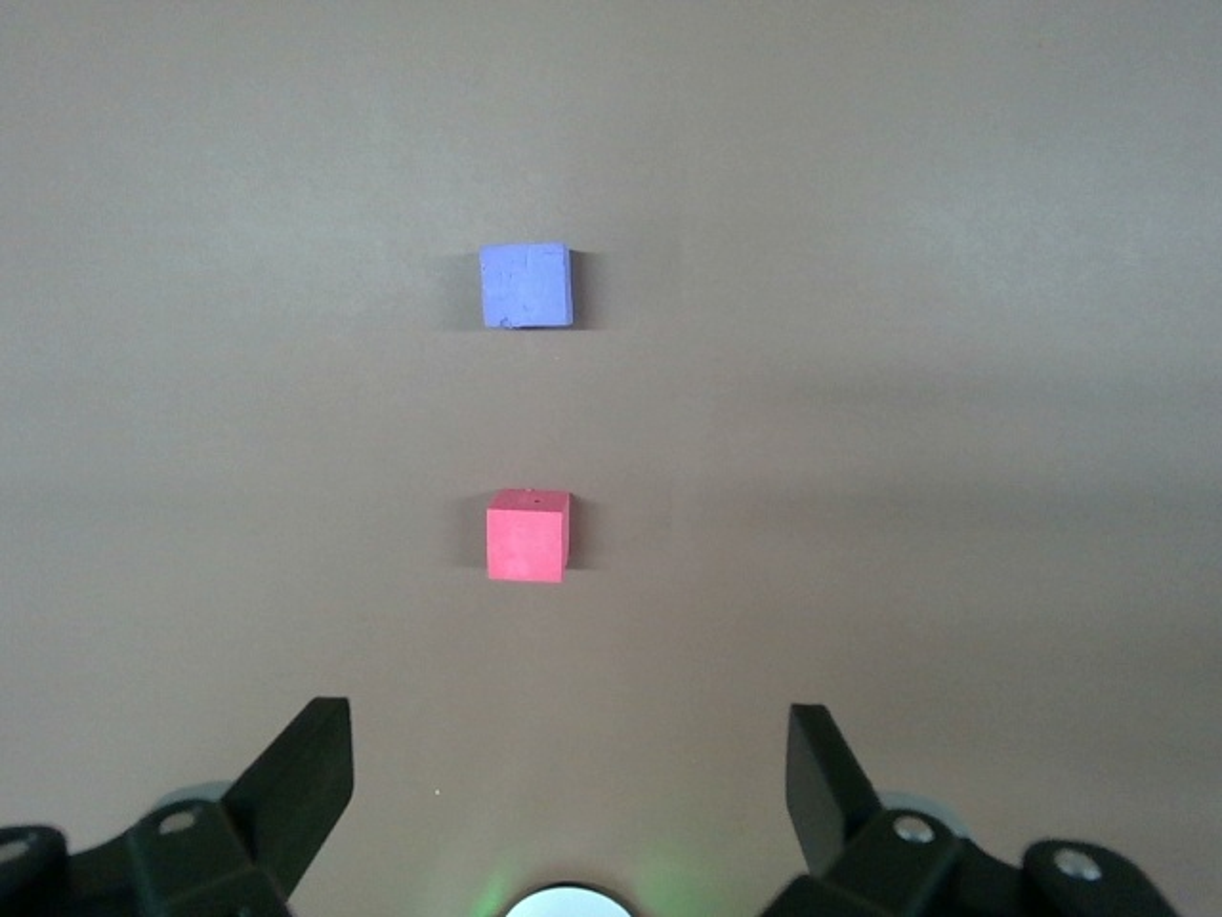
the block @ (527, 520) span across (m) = 0.064
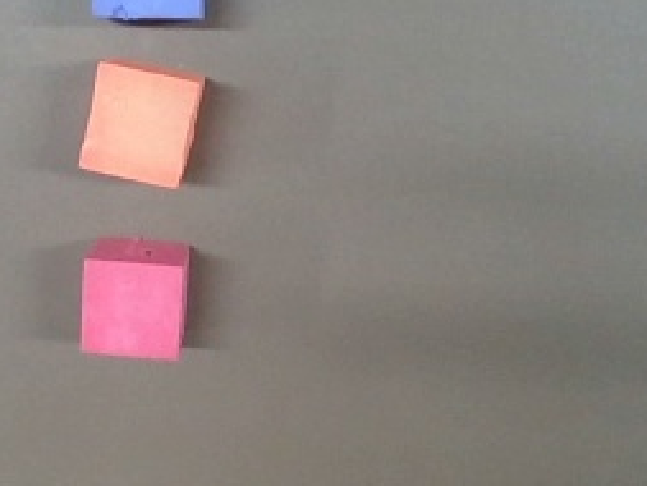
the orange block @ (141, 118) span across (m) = 0.059
